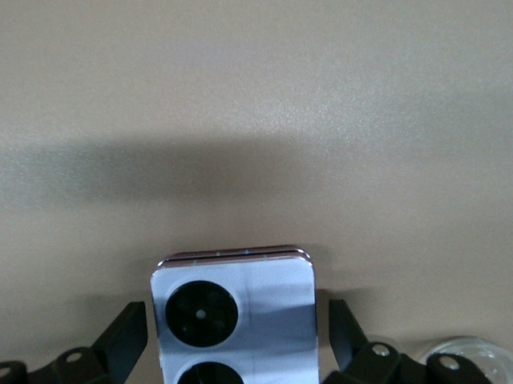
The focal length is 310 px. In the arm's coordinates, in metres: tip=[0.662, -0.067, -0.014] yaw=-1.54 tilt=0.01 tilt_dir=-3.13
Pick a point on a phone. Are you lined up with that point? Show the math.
Phone: at (265, 308)
Where the gripper would land: (238, 305)
Gap right in the picture ≈ 0.013 m
Gap up in the picture ≈ 0.010 m
Picture right, in the arm's axes = (cos(yaw), sin(yaw)) = (cos(-1.54), sin(-1.54)) = (0.031, -1.000)
Picture up, in the arm's axes = (-sin(yaw), cos(yaw)) = (1.000, 0.031)
Move = gap right × picture right + gap up × picture up = 0.013 × (0.031, -1.000) + 0.010 × (1.000, 0.031) = (0.010, -0.013) m
New position = tip + move = (0.662, -0.067) + (0.010, -0.013) = (0.672, -0.080) m
Length of the move = √(0.010² + (-0.013)²) = 0.016 m
Lined up (within 0.02 m)? 0.016 < 0.02, so yes
